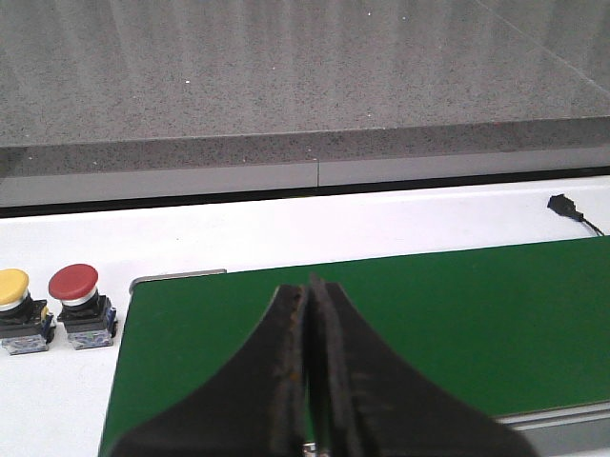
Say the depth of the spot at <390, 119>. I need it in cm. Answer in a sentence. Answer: The distance between the lens and the spot at <390, 119> is 55.5 cm.
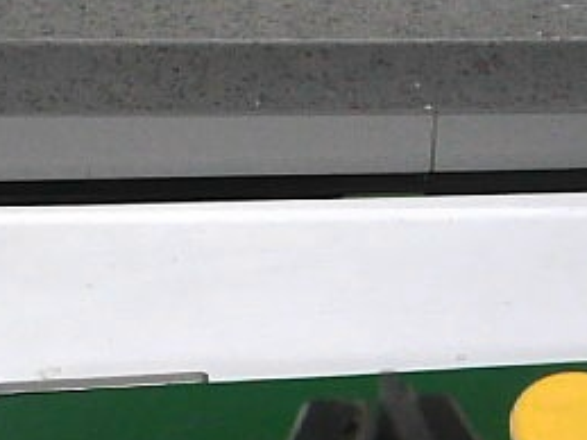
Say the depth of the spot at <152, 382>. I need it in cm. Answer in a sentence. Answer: The distance between the lens and the spot at <152, 382> is 39.4 cm.
